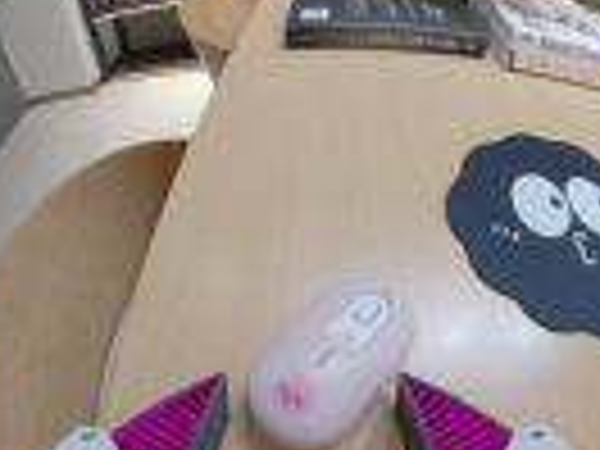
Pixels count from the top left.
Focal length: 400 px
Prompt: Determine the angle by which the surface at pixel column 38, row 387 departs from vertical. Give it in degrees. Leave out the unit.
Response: 23

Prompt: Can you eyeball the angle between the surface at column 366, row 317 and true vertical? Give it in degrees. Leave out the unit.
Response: 78

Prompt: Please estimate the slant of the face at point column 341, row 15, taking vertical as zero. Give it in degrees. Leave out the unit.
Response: 89

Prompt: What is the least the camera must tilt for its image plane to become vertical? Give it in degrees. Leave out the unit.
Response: 51

